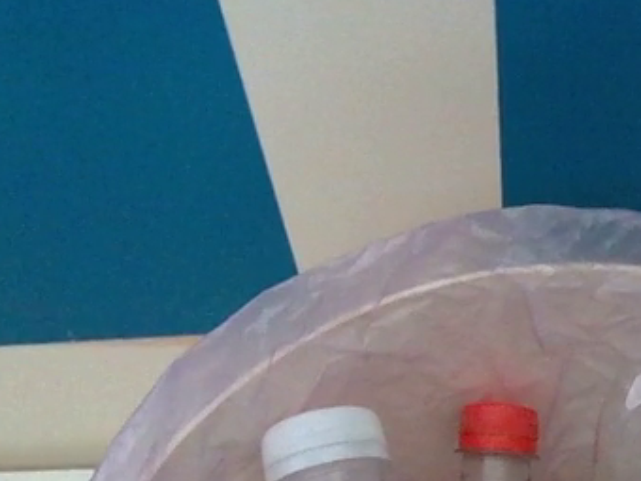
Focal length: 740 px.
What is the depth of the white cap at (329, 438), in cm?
22.8
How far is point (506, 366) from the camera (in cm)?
27.5
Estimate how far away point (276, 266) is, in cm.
44.2
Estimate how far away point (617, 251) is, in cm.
24.0
